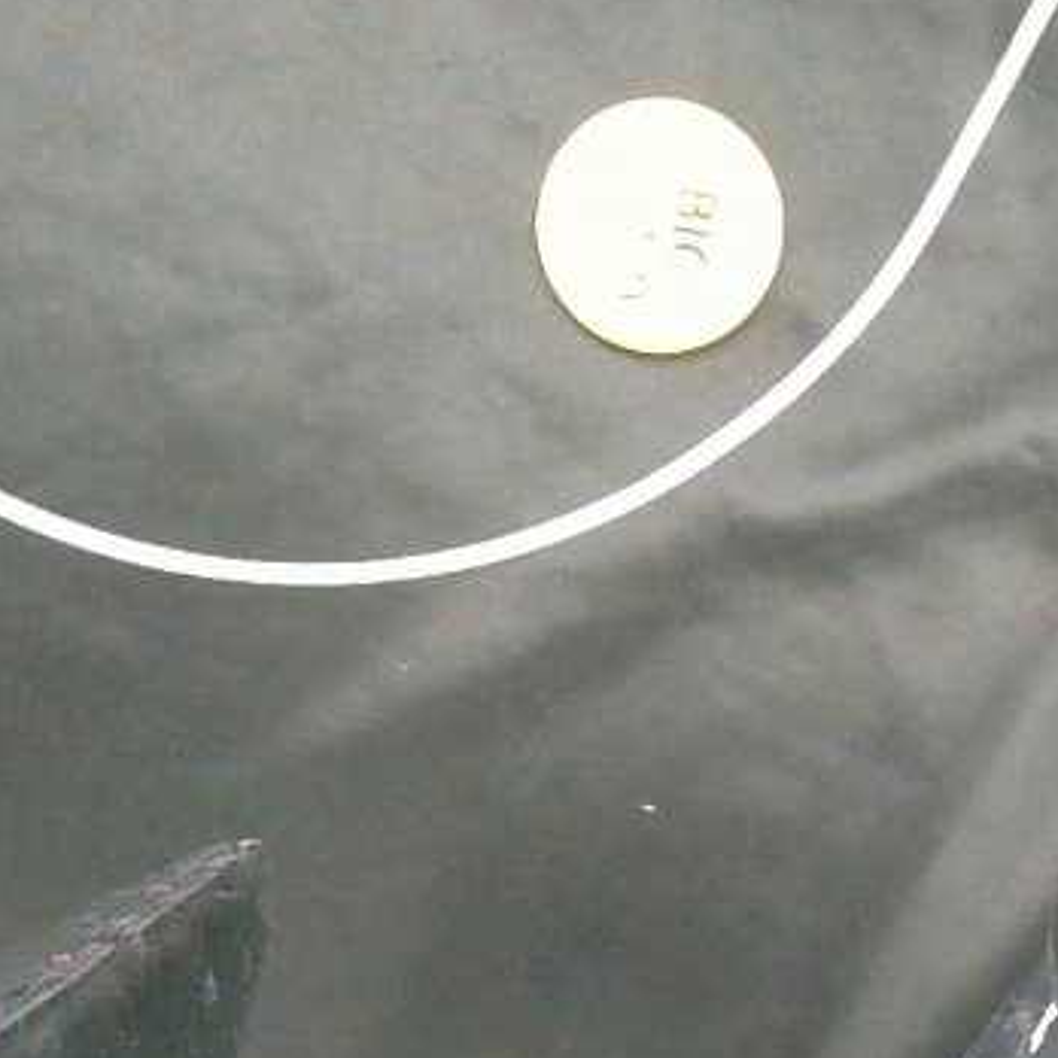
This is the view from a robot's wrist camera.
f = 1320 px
**Question:** How wide is the yellow disc near (x=658, y=199), so I know how far to open the claw in m? Return JSON.
**Answer:** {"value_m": 0.052}

